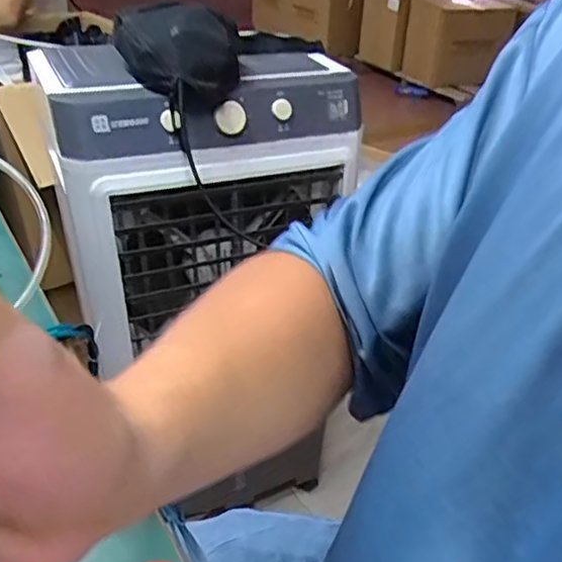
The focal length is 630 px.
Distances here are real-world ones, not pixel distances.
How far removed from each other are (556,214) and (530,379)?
0.066 metres

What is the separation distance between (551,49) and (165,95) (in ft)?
1.897

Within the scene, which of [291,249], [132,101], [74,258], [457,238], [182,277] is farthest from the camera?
[74,258]

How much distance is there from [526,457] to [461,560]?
5.2 cm

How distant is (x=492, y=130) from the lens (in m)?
0.295

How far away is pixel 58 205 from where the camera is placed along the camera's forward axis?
110.0cm

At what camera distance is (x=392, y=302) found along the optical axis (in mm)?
328

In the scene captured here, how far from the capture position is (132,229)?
0.829 m

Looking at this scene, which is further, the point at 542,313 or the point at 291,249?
the point at 291,249

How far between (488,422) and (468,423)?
0.037 feet

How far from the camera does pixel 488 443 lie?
0.238 m

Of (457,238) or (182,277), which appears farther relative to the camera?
(182,277)

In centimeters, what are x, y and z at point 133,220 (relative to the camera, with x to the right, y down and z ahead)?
(-18.8, -7.4, 82.6)

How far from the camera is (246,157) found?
0.842m

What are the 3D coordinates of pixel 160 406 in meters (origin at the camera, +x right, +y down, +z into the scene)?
(-0.042, 0.044, 0.216)

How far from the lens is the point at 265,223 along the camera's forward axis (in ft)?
3.062

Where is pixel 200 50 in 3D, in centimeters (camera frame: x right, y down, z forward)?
(-9.1, -26.2, 75.9)

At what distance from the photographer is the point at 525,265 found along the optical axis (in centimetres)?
25.2

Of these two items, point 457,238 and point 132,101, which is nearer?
point 457,238

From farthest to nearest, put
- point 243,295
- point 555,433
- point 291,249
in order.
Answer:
point 291,249, point 243,295, point 555,433

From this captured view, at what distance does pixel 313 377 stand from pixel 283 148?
57.2cm

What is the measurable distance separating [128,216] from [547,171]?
2.090 ft

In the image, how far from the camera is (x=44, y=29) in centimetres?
136.9
